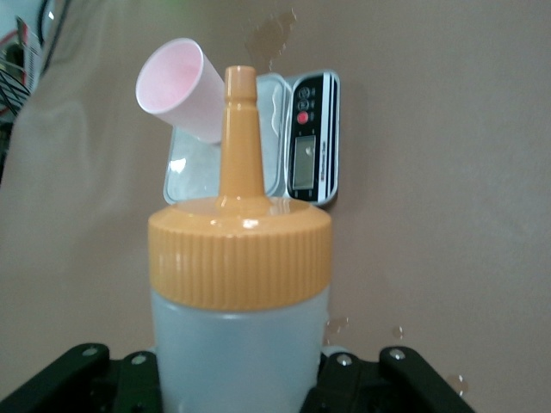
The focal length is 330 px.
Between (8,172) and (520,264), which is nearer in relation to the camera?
(520,264)

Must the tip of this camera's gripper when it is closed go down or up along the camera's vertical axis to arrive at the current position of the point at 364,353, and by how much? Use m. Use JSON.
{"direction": "down", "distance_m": 0.067}

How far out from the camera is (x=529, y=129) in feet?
0.915

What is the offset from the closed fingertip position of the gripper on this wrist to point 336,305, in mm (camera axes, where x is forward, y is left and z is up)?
(145, -65, -30)

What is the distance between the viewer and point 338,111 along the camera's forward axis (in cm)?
33.9

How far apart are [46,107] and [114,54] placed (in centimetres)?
17.2

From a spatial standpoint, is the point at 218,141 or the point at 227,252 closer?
the point at 227,252

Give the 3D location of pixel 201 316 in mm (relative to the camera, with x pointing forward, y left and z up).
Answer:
(75, 17, -24)

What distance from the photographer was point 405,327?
281 mm

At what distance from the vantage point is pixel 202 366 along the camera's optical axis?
79 millimetres

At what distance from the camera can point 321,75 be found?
1.153ft

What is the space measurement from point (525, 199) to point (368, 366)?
0.786ft

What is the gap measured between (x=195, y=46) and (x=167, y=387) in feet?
0.929

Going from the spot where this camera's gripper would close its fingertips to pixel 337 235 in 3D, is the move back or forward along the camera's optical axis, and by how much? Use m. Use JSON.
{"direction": "forward", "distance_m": 0.160}

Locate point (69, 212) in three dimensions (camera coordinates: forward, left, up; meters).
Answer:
(0.500, 0.315, -0.007)

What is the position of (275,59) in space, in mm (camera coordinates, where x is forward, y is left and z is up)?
(408, 2, 183)

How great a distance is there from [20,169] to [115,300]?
0.353 meters

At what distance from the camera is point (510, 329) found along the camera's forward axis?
0.825 ft

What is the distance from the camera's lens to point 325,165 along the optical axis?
324mm

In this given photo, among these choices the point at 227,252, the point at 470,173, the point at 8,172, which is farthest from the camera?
the point at 8,172

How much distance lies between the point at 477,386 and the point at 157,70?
38.7cm

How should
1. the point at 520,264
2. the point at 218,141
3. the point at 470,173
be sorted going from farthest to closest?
the point at 218,141
the point at 470,173
the point at 520,264

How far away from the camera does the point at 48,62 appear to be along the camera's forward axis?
24.79 inches

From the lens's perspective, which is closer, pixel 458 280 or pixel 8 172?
pixel 458 280

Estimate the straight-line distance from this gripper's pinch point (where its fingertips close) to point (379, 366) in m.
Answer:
0.075

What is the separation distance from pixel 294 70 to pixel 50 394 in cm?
38.3

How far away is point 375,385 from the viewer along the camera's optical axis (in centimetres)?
10.0
